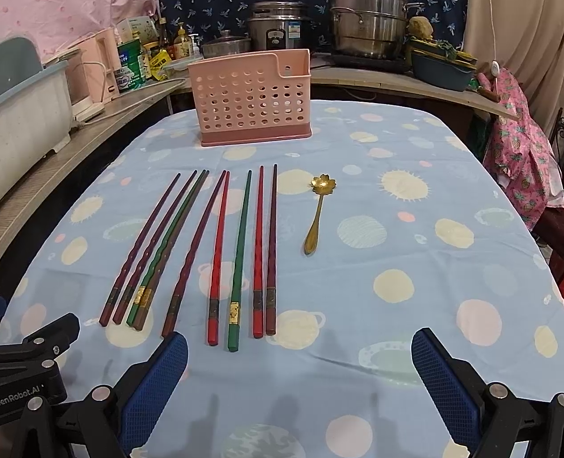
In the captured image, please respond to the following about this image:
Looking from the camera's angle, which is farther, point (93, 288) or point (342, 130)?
point (342, 130)

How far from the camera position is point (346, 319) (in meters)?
0.20

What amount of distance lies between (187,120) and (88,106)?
1.089 ft

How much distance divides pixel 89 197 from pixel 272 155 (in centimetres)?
31.0

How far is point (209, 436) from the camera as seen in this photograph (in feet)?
0.46

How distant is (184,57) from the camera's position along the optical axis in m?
0.99

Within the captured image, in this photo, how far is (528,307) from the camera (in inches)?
7.00

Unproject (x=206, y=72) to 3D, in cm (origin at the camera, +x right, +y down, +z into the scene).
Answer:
(-11.7, -24.0, 36.3)

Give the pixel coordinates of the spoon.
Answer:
(317, 216)

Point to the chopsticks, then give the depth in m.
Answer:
(219, 251), 0.259 m

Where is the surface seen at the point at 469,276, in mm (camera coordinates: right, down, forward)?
(176, 41, 215)

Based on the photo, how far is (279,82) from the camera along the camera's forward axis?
380 millimetres

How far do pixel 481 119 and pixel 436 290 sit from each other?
3.028 feet

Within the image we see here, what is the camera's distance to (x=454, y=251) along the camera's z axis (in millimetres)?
239

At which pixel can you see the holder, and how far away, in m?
(252, 97), 0.393 m

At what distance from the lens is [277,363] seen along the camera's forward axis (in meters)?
0.18

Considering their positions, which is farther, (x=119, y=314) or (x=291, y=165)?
(x=291, y=165)

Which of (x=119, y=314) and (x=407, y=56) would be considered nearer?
(x=119, y=314)

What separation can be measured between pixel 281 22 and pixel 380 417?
1120 mm

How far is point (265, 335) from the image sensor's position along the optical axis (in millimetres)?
196
